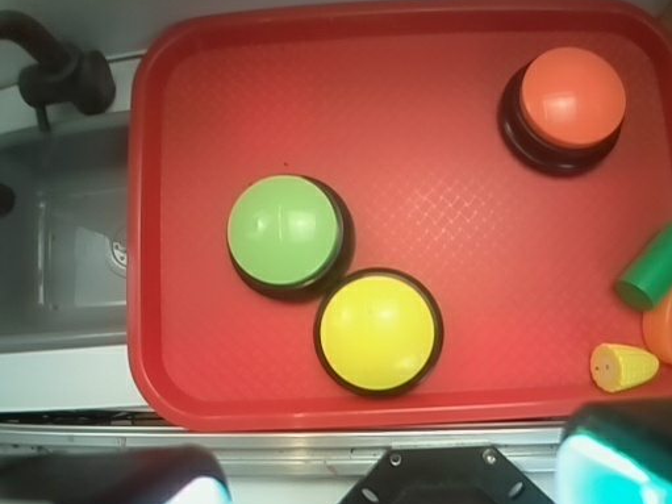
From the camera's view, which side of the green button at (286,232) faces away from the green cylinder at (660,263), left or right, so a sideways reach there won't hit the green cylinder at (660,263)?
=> Left.
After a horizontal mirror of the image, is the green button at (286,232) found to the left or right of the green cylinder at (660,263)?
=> Right.
